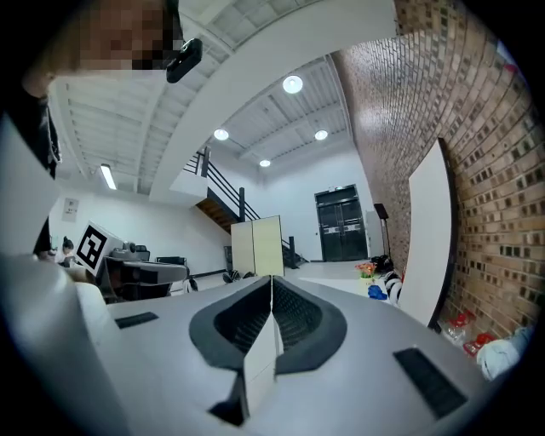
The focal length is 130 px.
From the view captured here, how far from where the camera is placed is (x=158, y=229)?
3.232 metres

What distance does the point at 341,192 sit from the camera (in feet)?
17.681

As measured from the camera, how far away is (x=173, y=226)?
3630 mm

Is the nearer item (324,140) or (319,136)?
(319,136)

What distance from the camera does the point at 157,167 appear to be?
1.939m

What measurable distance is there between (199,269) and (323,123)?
7838mm

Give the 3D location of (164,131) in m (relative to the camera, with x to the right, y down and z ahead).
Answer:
(-1.741, -1.339, 1.478)

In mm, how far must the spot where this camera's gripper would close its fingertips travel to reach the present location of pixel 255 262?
3595

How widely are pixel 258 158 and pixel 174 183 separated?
5.369 metres

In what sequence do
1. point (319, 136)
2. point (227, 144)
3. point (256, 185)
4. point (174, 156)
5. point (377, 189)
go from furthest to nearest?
point (256, 185)
point (227, 144)
point (319, 136)
point (377, 189)
point (174, 156)

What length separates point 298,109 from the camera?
4188mm

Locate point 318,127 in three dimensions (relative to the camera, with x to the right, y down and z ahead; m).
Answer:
(2.121, -4.065, 5.111)

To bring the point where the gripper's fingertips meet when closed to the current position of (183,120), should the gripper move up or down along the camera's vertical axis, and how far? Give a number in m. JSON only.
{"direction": "up", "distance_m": 1.178}

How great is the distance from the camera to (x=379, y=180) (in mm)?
2859

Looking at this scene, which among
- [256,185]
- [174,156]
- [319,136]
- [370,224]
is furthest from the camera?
[256,185]

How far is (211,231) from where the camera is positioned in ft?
15.740

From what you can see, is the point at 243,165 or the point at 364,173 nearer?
the point at 364,173

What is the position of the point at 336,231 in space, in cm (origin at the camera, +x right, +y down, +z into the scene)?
(284.3, 73.5, 537.9)

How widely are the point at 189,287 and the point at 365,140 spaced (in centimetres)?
583.5

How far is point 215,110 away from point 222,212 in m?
3.766

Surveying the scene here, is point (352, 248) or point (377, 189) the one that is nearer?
point (377, 189)

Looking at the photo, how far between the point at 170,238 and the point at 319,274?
494.6 centimetres

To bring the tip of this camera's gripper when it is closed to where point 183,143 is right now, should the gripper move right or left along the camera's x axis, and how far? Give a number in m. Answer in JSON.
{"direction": "left", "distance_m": 1.256}

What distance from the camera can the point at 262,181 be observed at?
7934 millimetres

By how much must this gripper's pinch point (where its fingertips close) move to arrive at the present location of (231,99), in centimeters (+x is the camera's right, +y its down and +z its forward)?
(-41.0, -120.4, 88.1)

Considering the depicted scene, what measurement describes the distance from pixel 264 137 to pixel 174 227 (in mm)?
5394

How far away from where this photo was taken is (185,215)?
4.039m
